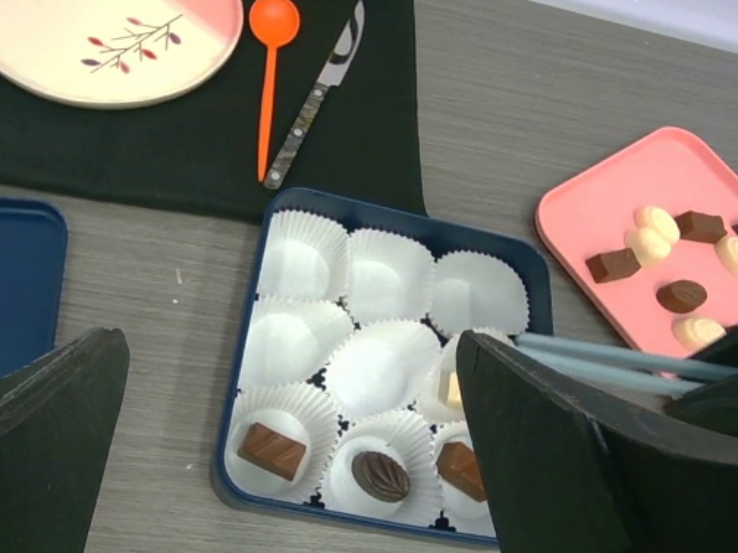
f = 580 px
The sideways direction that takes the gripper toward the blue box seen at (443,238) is right.
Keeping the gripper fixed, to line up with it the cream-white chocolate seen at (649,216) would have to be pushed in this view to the left.
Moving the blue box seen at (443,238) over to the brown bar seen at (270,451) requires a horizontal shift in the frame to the left.
